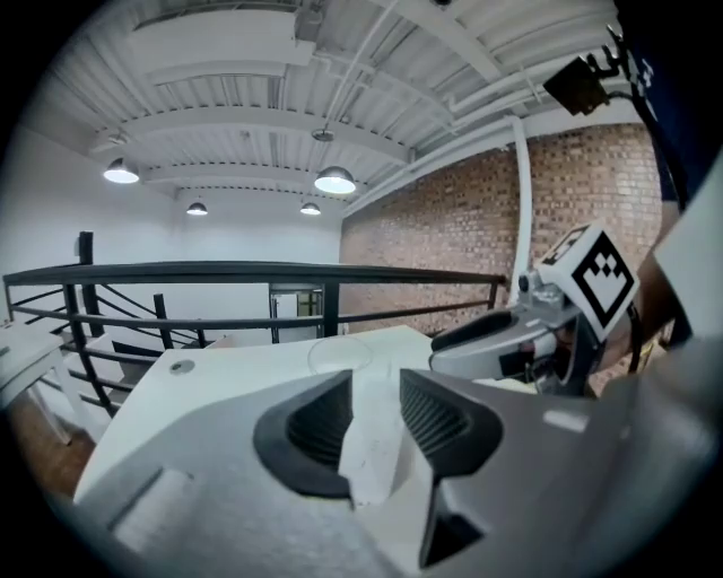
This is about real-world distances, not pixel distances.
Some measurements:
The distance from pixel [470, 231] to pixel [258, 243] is 5.266 m.
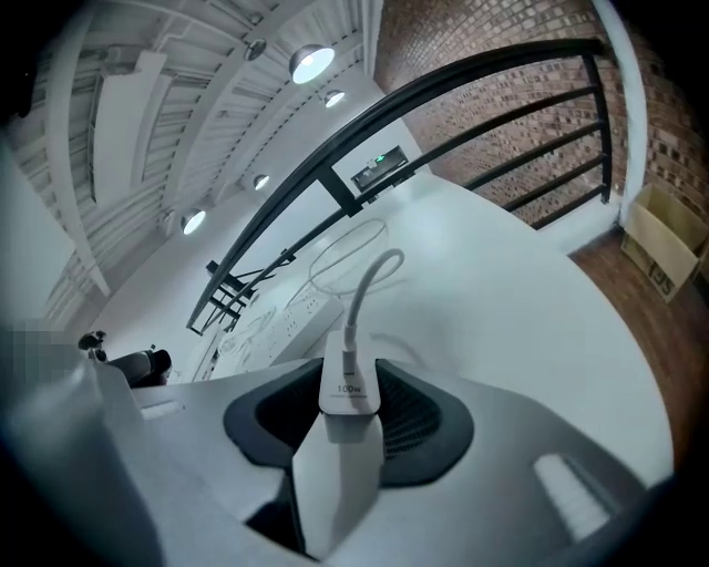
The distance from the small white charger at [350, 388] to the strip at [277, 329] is 0.195 m.
